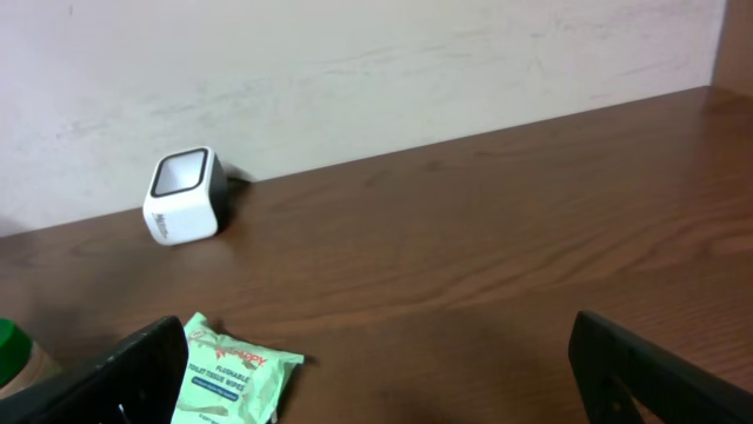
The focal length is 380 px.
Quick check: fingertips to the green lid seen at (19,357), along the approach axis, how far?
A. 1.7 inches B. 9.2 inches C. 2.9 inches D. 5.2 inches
D
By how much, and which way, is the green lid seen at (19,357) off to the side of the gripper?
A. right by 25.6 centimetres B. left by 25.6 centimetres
B
